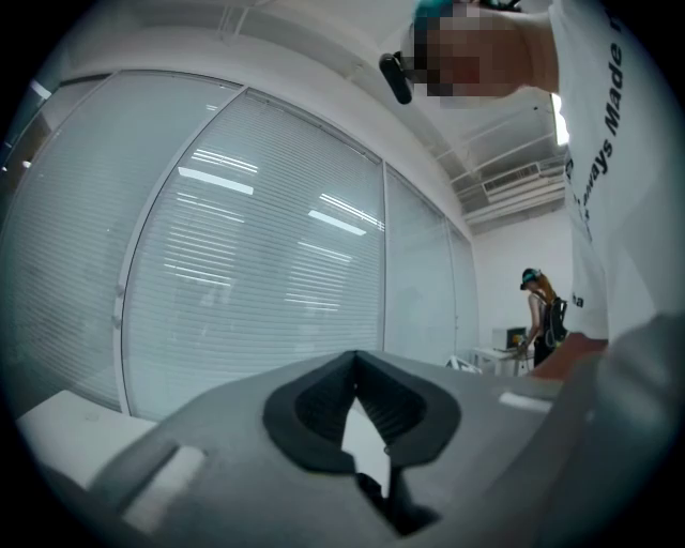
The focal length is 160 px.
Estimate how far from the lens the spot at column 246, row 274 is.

I'd say 64.0 centimeters.

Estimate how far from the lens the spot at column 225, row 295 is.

I'd say 57.7 centimeters.

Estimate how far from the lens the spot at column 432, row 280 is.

I'd say 154.1 centimeters.

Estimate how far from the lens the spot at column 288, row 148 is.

I'd say 83.3 centimeters.

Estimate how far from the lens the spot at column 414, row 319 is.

I'd say 126.6 centimeters.

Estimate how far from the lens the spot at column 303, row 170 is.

I'd say 87.5 centimeters.

